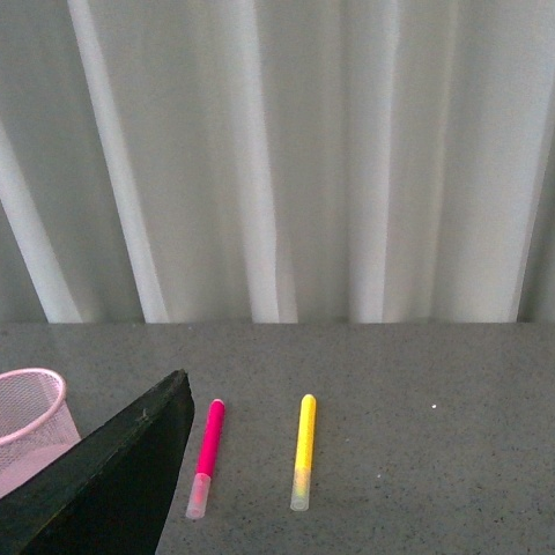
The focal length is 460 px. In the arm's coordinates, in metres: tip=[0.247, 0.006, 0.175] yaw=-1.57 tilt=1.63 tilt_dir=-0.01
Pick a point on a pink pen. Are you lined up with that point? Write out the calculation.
Pink pen: pixel (208, 453)
Going straight down, the gripper lands: below the picture
Error right in the picture ~ -0.136 m
Error up in the picture ~ 0.234 m
Picture right, in the arm's axes = (cos(yaw), sin(yaw)) = (cos(-1.57), sin(-1.57)) = (0.001, -1.000)
Picture up, in the arm's axes = (-sin(yaw), cos(yaw)) = (1.000, 0.001)
Move = error right * picture right + error up * picture up = -0.136 * (0.001, -1.000) + 0.234 * (1.000, 0.001) = (0.234, 0.136) m
Goal = tip + move = (0.247, 0.006) + (0.234, 0.136) = (0.481, 0.142) m
Length of the move = sqrt(0.234**2 + 0.136**2) = 0.271 m
Lined up (within 0.02 m)? 0.271 >= 0.02, so no
